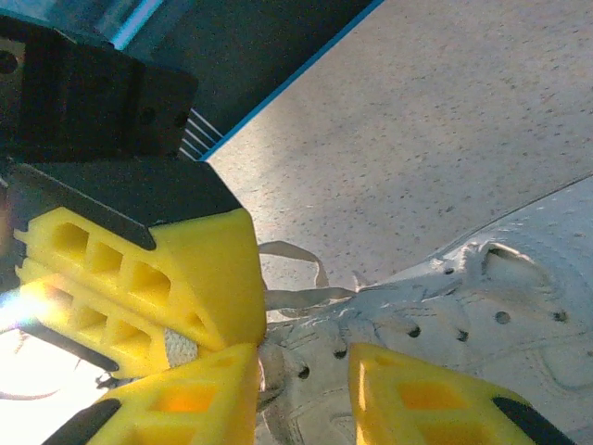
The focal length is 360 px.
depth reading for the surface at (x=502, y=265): 11.7 cm.
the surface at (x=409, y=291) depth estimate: 13.3 cm.
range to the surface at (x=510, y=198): 20.8 cm.
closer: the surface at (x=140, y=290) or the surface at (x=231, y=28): The surface at (x=140, y=290).
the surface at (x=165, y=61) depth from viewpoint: 57.5 cm.
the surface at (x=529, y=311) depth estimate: 10.5 cm.
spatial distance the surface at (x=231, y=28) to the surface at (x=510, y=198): 50.7 cm.
